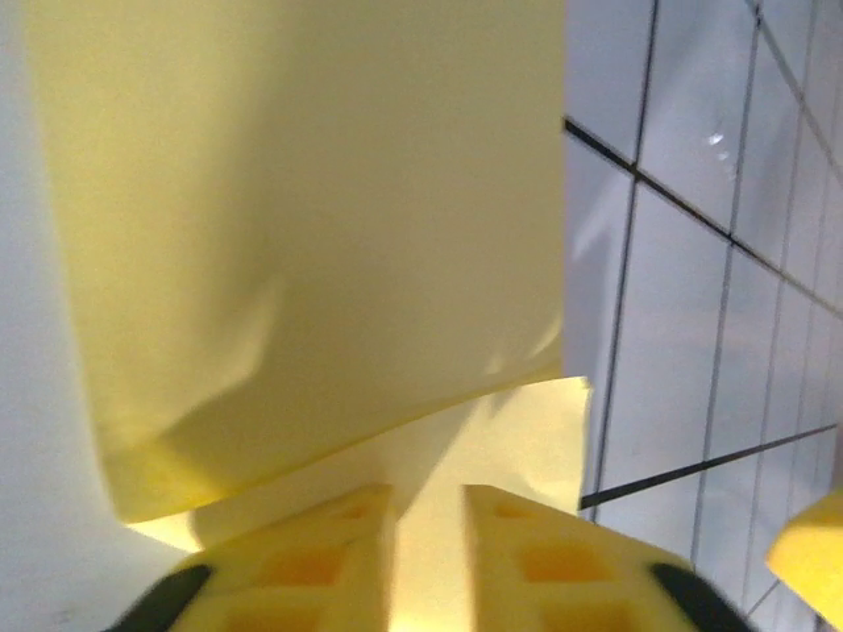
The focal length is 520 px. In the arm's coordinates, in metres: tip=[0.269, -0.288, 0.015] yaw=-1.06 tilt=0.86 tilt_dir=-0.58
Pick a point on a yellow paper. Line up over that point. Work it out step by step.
Yellow paper: at (306, 190)
Spot straight below the gripper: (400, 496)
Gap right in the image ~ -0.018 m
Gap up in the image ~ 0.056 m
Image right, in the arm's axes = (cos(yaw), sin(yaw)) = (cos(-1.06), sin(-1.06)) = (0.489, -0.872)
Image up, in the arm's axes = (-sin(yaw), cos(yaw)) = (0.872, 0.489)
Move = gap right * image right + gap up * image up = -0.018 * (0.489, -0.872) + 0.056 * (0.872, 0.489) = (0.040, 0.043) m
New position = tip + move = (0.269, -0.288) + (0.040, 0.043) = (0.309, -0.245) m
Length of the move = sqrt(0.040**2 + 0.043**2) = 0.059 m
Lined up before the move (within 0.02 m)? 0.059 >= 0.02, so no
